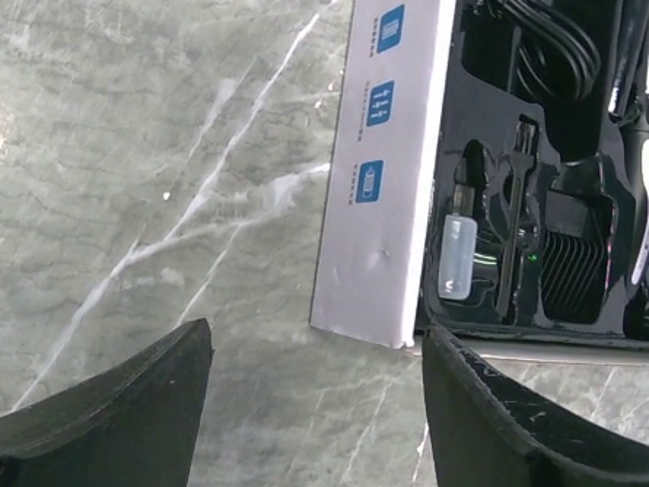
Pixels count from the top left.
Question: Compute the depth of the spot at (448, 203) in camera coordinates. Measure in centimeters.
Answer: 21.0 cm.

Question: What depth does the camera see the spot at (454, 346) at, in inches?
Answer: 4.8 in.

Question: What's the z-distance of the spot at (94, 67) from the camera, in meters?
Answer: About 0.194 m.

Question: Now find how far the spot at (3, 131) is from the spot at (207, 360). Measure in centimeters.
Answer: The distance is about 9.8 cm.

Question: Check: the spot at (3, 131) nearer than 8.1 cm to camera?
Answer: nope

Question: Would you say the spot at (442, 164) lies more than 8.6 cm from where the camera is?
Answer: yep

